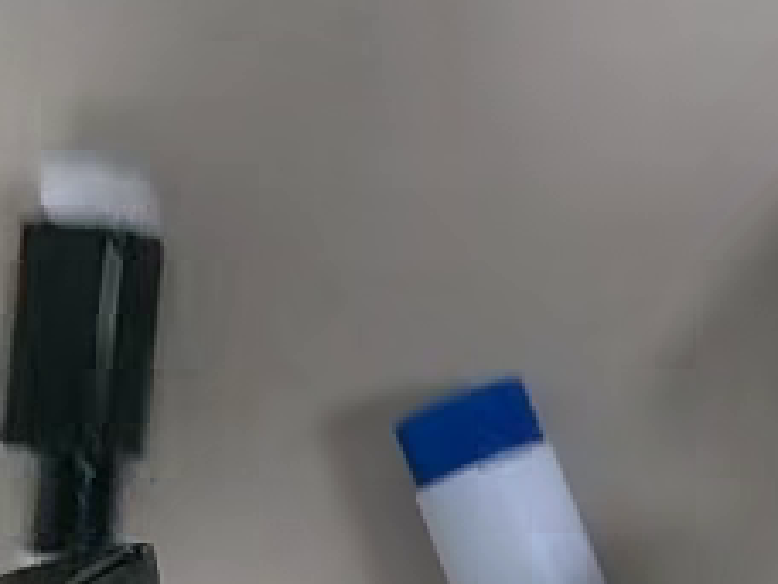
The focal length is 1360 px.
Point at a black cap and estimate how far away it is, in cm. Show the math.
Position in the image: (76, 336)
Opposite edges: (11, 350), (150, 362)
Size in pixels = √((150 − 11)² + (362 − 350)²) = 140 px
Real size ≈ 1.5 cm
Depth = focal length × real size ÷ size in pixels = 1360 × 1.5 ÷ 140 = 14.6 cm
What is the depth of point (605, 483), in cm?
14.1
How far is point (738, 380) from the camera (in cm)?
14.0
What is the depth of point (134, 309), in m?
0.146
